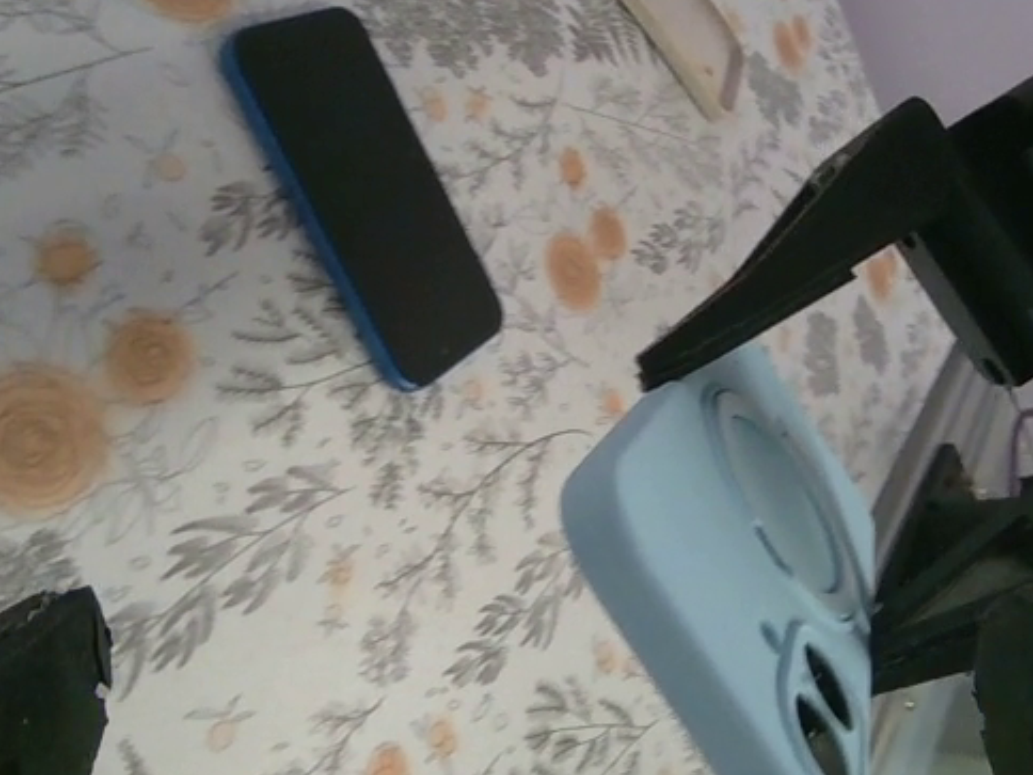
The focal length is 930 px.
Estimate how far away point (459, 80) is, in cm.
42.1
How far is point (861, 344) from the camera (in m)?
0.688
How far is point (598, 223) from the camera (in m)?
0.475
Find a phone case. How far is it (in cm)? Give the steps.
Location: (713, 513)
Opposite edges: (637, 403), (867, 760)
Apparent size = √((867 - 637)² + (760 - 403)²) = 425 px
Actual size ≈ 7.6 cm
Distance = focal length · actual size / apparent size = 930 · 7.6 / 425 = 16.6 cm
